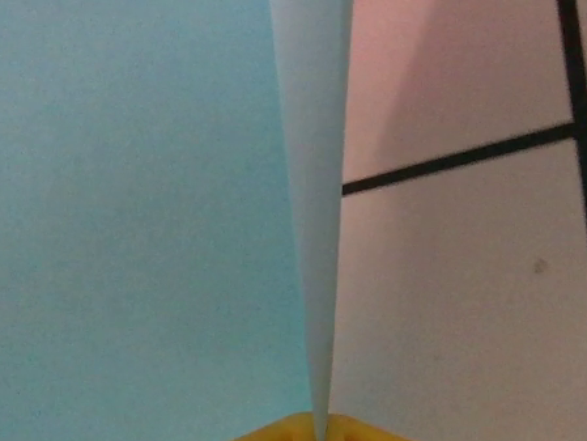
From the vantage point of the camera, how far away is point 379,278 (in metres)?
0.133

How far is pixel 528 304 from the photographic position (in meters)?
0.107

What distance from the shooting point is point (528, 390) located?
103 millimetres

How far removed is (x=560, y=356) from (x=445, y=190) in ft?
0.150

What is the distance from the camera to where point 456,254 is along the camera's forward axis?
0.394 ft

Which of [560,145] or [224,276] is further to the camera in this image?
[224,276]

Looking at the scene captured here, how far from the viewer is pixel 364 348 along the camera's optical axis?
0.132 meters

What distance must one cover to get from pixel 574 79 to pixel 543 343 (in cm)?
5.7

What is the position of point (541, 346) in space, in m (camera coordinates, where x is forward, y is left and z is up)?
(0.103, -0.051, -0.026)

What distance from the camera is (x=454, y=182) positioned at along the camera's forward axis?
4.88 inches

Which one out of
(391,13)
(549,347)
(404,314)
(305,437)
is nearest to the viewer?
(305,437)

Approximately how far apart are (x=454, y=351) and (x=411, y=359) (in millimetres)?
11

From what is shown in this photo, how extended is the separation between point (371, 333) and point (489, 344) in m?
0.031

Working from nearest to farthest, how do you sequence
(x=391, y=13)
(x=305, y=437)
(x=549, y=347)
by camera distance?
(x=305, y=437) < (x=549, y=347) < (x=391, y=13)

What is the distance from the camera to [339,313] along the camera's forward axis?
139mm

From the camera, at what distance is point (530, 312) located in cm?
10.6

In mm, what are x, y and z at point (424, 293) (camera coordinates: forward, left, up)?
(123, -32, -18)

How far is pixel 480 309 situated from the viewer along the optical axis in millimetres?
113

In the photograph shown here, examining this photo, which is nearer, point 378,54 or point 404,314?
point 404,314

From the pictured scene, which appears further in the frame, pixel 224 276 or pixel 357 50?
pixel 357 50

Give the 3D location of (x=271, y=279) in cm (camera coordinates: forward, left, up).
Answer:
(13.2, 0.6, -1.5)

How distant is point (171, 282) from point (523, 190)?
0.290 ft
